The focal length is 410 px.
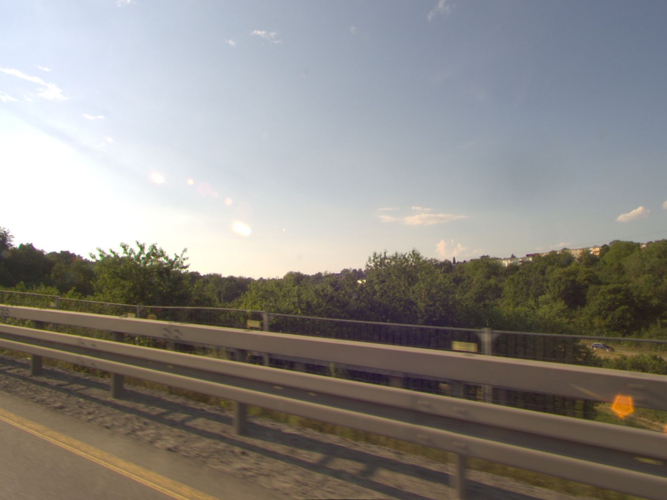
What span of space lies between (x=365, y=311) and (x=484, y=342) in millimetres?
10695

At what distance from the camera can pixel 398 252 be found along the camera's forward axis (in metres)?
34.4

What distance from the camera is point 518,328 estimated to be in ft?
99.3

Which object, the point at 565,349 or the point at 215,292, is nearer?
the point at 215,292

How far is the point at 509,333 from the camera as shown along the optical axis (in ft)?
106

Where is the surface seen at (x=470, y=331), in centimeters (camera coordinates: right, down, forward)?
(966, 552, 2868)

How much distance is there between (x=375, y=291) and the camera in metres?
25.4

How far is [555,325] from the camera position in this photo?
3259cm

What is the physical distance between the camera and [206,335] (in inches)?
796

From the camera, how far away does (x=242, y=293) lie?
29238 mm

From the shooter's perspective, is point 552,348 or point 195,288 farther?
point 552,348

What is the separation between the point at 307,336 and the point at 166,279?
25.7 ft

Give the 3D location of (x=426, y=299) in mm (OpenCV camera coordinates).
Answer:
(6439, 3289, 27994)

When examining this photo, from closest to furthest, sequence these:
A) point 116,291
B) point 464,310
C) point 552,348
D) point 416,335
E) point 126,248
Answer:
point 116,291 < point 126,248 < point 416,335 < point 552,348 < point 464,310

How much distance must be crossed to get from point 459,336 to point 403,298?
5.11 metres

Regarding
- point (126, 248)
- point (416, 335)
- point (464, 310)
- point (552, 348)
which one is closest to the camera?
point (126, 248)

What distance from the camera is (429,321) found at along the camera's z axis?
2705 centimetres

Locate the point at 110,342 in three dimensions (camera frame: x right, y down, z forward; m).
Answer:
(-4.48, 1.79, 8.31)

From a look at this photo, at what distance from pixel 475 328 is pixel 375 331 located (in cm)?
911

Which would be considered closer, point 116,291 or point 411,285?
point 116,291

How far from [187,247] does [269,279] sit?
8.85 m

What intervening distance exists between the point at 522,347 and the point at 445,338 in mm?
7741

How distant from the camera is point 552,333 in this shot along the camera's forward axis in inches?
1235
